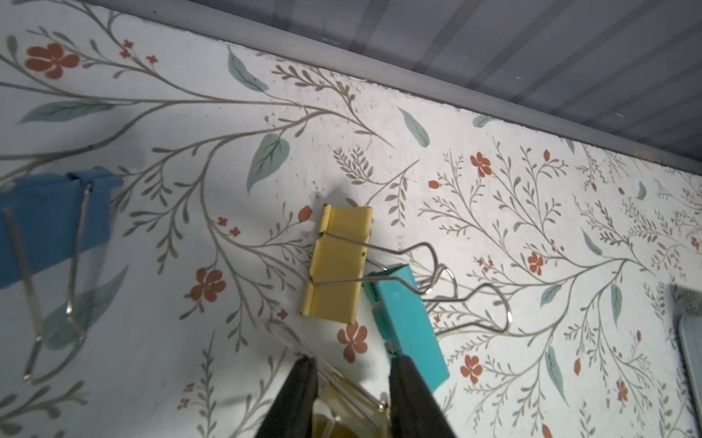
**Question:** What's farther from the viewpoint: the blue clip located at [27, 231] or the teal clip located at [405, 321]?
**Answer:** The teal clip.

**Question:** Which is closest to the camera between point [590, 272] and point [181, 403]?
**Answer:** Point [181, 403].

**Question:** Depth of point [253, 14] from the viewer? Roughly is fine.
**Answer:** About 179 millimetres.

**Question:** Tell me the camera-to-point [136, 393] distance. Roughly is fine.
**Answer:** About 102 millimetres.

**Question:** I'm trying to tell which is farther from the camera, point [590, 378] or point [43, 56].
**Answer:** Point [590, 378].

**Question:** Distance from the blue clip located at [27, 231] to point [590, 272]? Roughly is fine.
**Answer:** About 313 millimetres.

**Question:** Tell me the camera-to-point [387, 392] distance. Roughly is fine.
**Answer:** About 138 millimetres.

